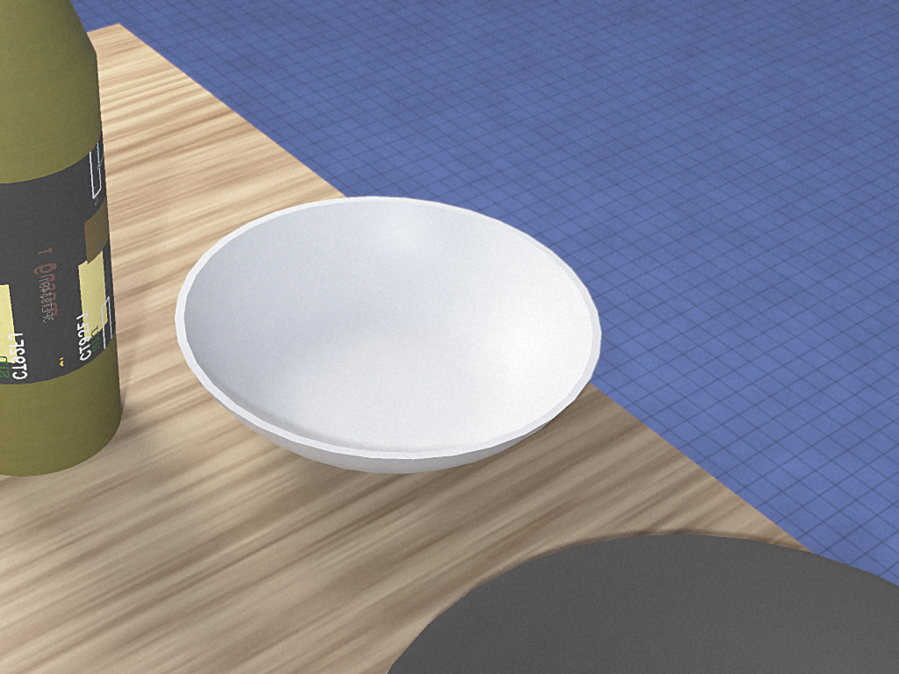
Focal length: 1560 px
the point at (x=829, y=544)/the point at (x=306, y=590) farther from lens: the point at (x=829, y=544)
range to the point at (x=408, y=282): 60 centimetres
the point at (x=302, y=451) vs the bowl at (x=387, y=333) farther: the bowl at (x=387, y=333)
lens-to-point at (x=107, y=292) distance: 50 centimetres
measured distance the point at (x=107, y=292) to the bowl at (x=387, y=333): 12 centimetres
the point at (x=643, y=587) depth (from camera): 48 centimetres
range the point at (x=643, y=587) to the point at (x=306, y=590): 10 centimetres
